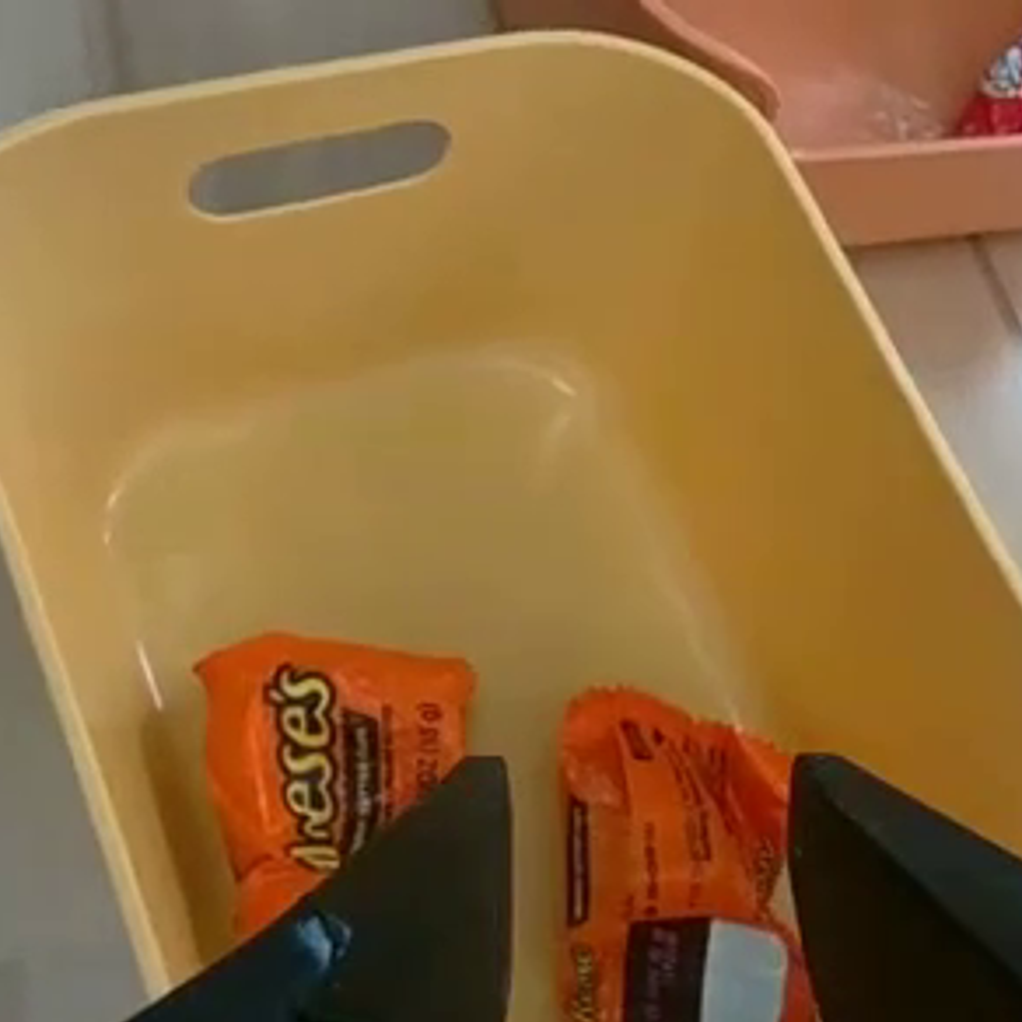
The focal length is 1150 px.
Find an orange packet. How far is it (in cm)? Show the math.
Position in the image: (691, 1009)
Opposite edges: (564, 944), (771, 911)
Size in the image = sqrt((771 - 564)^2 + (944 - 911)^2) = 210 px
Actual size: about 3.9 cm
Distance from the camera = focal length * actual size / size in the image = 1150 * 3.9 / 210 = 21.4 cm
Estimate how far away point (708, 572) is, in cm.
24.6
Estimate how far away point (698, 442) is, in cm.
23.8
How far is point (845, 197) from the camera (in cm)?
26.4
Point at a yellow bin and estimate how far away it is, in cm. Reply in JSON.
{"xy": [481, 407], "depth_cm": 25.3}
